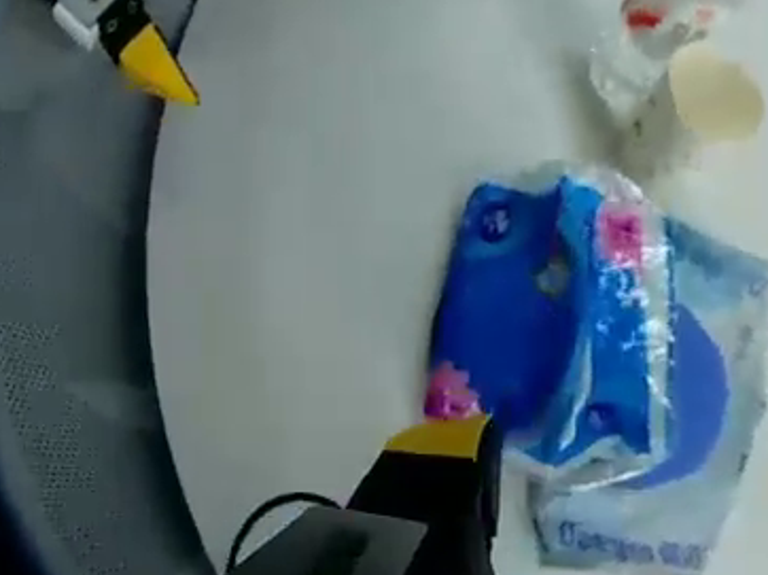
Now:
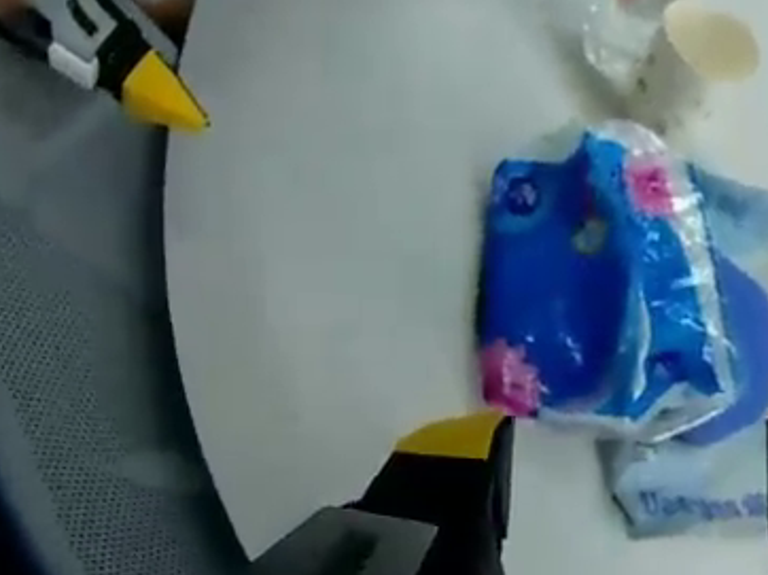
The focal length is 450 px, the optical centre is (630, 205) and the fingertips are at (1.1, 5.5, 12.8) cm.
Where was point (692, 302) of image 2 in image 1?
[642, 357]
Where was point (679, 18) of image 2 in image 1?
[688, 63]
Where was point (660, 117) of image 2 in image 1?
[652, 162]
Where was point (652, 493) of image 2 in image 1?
[572, 525]
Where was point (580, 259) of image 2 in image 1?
[541, 297]
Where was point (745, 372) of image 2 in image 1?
[679, 433]
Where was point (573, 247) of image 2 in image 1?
[536, 284]
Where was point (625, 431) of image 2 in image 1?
[547, 477]
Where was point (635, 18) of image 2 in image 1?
[643, 55]
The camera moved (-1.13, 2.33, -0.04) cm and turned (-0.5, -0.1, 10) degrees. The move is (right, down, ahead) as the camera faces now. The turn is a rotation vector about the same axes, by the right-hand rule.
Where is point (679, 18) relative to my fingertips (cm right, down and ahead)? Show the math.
In image 1: (688, 63)
Lens distortion: too large to triangulate
Estimated depth: about 24.5 cm
Right of the camera: about 2.9 cm
Down from the camera: about -11.0 cm
From the fingertips = (right, down, depth) - fingertips = (2.9, -11.0, 24.5) - (1.1, 5.5, 12.8) = (1.8, -16.5, 11.7) cm
Between the fingers? no
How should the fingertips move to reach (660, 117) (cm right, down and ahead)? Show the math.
In image 1: (652, 162)
Lens distortion: small
Corrected for the turn = (652, 162) rotated by (0.5, 0.1, -10) degrees = (645, 155)
Disparity in y = 155 - 117 = 38 px
Pixels from centre = 155 - 205 = -50 px
Depth = (focal length * move down - pixels from centre * move ahead) / disparity = (450 * 2.33 - (-50) * (-0.04)) / 38 = (1048.5 - 2) / 38 = 1046.5 / 38 = 27.5 cm
Right of the camera = (x - centre x) * depth / focal length = (660 - 630) * 27.5 / 450 = 1.8 cm
Down from the camera = (y - centre y) * depth / focal length = (117 - 205) * 27.5 / 450 = -5.4 cm
From the fingertips = (right, down, depth) - fingertips = (1.8, -5.4, 27.5) - (1.1, 5.5, 12.8) = (0.7, -10.9, 14.7) cm
Between the fingers? no
